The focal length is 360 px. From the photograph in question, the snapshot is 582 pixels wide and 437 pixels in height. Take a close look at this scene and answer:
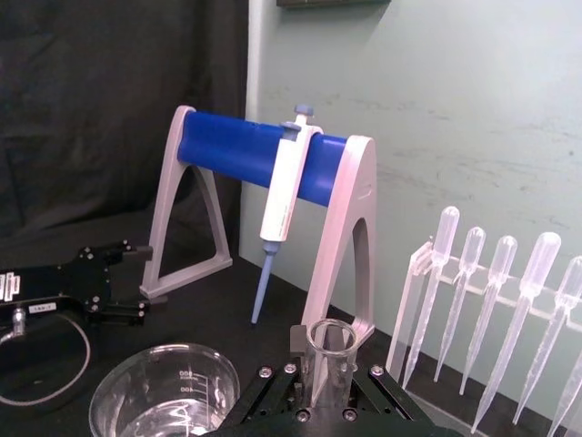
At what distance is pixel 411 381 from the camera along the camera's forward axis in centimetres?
41.6

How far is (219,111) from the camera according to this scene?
891 millimetres

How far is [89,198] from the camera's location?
0.766 m

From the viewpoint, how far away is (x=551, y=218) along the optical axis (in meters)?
0.592

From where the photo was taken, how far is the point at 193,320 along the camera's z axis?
50.6 centimetres

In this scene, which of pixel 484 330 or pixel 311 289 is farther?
pixel 311 289

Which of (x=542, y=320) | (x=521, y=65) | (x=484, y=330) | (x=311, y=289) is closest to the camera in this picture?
(x=484, y=330)

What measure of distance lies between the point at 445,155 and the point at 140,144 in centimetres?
64.1

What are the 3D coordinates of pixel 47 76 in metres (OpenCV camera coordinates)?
(-0.434, -0.256, 0.634)

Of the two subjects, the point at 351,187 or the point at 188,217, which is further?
the point at 188,217

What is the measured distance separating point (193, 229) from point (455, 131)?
0.554 m

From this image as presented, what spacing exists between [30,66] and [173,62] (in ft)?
0.870

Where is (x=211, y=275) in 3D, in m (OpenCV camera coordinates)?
(-0.136, 0.097, 0.619)

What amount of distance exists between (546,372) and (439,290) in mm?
227

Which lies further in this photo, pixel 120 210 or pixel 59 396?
pixel 120 210

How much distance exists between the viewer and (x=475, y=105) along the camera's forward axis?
623 millimetres

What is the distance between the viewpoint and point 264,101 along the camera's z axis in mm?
937

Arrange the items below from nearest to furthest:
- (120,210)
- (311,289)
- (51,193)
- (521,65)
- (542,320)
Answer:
(311,289) → (521,65) → (542,320) → (51,193) → (120,210)

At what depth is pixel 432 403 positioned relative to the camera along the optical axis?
38.9 cm

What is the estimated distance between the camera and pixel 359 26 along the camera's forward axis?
2.357 ft

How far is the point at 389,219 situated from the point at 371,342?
0.353 meters

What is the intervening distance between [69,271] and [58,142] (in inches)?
17.31

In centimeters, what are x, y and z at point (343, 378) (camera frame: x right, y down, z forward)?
(1.8, 5.4, 12.1)
